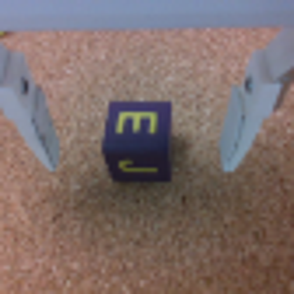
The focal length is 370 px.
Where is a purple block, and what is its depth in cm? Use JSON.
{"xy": [138, 145], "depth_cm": 18.3}
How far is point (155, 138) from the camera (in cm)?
18.4
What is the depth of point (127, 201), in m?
0.21
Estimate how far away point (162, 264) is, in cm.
18.9
